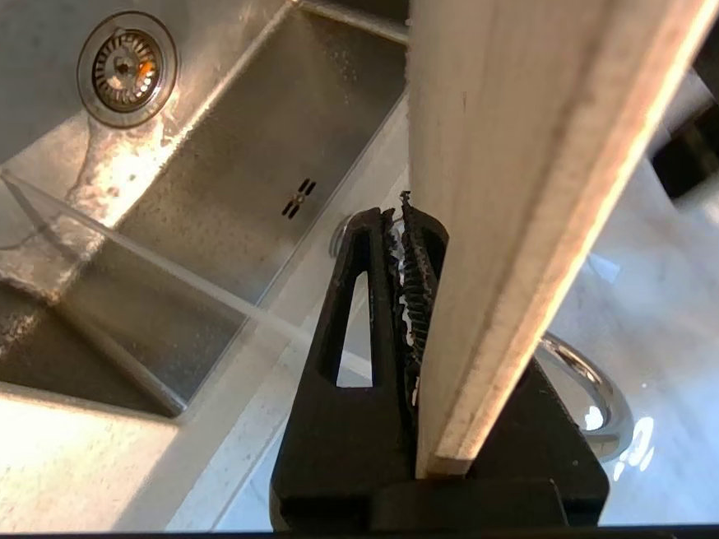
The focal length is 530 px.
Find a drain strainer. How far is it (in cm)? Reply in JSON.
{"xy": [128, 58], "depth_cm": 52.2}
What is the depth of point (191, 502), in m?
0.56
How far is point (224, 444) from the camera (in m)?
0.57
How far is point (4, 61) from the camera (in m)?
0.43
